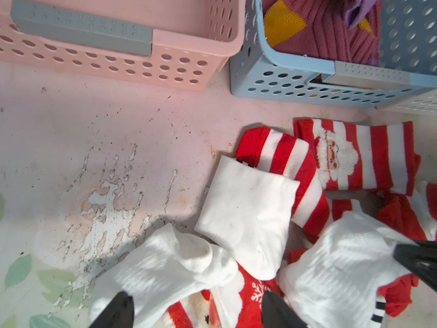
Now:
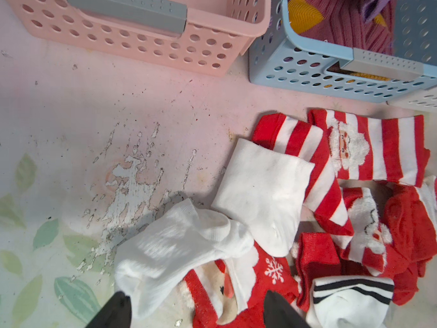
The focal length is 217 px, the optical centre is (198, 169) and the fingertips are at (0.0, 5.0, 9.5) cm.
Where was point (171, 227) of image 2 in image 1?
[151, 258]
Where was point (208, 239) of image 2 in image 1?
[188, 270]
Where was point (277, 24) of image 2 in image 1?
[253, 38]
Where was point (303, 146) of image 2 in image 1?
[289, 160]
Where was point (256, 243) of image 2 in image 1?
[241, 267]
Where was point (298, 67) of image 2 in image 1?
[279, 80]
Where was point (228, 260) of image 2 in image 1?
[213, 288]
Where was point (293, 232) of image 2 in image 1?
[281, 251]
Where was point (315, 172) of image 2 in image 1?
[301, 188]
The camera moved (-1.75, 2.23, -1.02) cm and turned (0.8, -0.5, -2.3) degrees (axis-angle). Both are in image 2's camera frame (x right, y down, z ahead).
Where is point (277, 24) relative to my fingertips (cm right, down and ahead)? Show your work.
Match in image 1: (253, 38)
Lens distortion: small
Corrected for the turn = (253, 38) rotated by (-0.8, 0.5, 2.3) degrees = (260, 44)
Shift in y = 44 − 24 = 20 px
Pixels from centre = 44 − 169 = -125 px
Depth = (focal length × move down − pixels from centre × move ahead) / shift = (217 × 2.23 − (-125) × (-1.02)) / 20 = (483.91 − 127.5) / 20 = 356.41 / 20 = 17.8 cm
Right of the camera ≈ 6.5 cm
Down from the camera ≈ -11.2 cm
Offset = (right, down, depth) − fingertips = (6.5, -11.2, 17.8) − (0.0, 5.0, 9.5) = (6.5, -16.2, 8.3) cm
Between the fingers? no
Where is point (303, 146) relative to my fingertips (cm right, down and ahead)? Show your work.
Match in image 1: (289, 160)
Lens distortion: small
Corrected for the turn = (289, 160) rotated by (-0.8, 0.5, 2.3) degrees = (291, 167)
Shift in y = 167 − 146 = 21 px
Pixels from centre = 167 − 169 = -2 px
Depth = (focal length × move down − pixels from centre × move ahead) / shift = (217 × 2.23 − (-2) × (-1.02)) / 21 = (483.91 − 2.04) / 21 = 481.87 / 21 = 22.9 cm
Right of the camera ≈ 11.2 cm
Down from the camera ≈ -2.3 cm
Offset = (right, down, depth) − fingertips = (11.2, -2.3, 22.9) − (0.0, 5.0, 9.5) = (11.2, -7.3, 13.4) cm
Between the fingers? no
